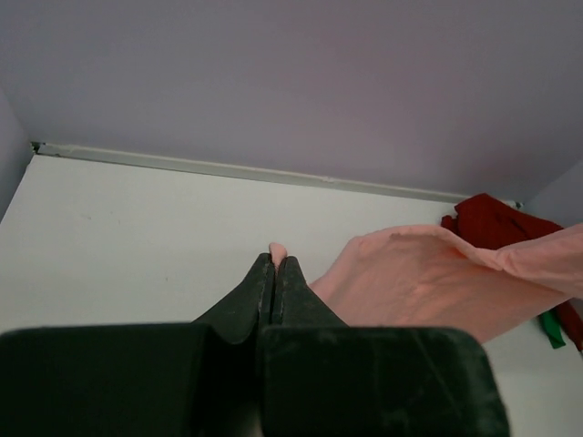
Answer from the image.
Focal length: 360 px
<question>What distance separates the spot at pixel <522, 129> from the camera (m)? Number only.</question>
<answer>0.74</answer>
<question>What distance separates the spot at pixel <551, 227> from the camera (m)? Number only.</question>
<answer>0.79</answer>
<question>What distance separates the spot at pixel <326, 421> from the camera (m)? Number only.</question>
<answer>0.03</answer>
